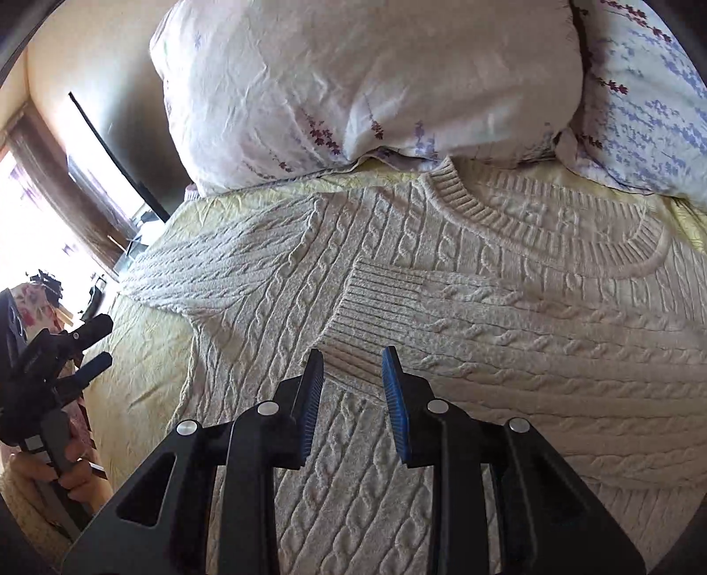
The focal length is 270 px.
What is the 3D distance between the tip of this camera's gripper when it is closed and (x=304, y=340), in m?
0.051

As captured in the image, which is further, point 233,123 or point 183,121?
point 183,121

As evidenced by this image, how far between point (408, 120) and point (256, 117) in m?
0.141

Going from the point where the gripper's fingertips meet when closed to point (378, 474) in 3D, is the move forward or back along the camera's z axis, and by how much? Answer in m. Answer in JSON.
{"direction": "back", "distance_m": 0.020}

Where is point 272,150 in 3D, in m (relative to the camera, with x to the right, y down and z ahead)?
(-0.083, -0.142, 0.249)

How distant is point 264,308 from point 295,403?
0.404 feet

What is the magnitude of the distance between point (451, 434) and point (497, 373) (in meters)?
0.070

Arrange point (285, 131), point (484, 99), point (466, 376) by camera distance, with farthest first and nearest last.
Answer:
1. point (285, 131)
2. point (484, 99)
3. point (466, 376)

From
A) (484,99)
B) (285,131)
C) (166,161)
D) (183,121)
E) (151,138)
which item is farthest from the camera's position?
(166,161)

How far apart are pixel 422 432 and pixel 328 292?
129mm

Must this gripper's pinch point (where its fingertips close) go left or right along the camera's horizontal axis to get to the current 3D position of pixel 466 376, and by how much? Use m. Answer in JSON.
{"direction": "right", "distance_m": 0.056}

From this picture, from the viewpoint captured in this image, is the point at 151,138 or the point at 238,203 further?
the point at 151,138

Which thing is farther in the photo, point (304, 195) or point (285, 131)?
point (304, 195)

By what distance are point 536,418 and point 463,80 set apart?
217mm

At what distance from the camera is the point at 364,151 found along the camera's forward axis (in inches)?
9.39

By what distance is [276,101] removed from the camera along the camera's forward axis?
193 millimetres

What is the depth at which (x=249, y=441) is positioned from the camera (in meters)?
0.062

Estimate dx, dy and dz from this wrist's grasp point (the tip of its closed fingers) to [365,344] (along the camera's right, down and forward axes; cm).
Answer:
(0.6, -0.4, 2.3)

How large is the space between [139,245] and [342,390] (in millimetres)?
1987

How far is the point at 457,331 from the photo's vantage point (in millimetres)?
137

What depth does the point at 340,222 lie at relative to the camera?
22.0cm

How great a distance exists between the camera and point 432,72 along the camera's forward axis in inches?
5.68

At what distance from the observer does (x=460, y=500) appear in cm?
4.3

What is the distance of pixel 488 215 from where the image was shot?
17.9 centimetres

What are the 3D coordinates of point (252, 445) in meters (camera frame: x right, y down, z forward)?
(-0.027, 0.042, 0.061)

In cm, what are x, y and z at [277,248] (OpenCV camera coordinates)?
(-6.5, -3.4, 22.8)

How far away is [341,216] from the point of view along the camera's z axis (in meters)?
0.224
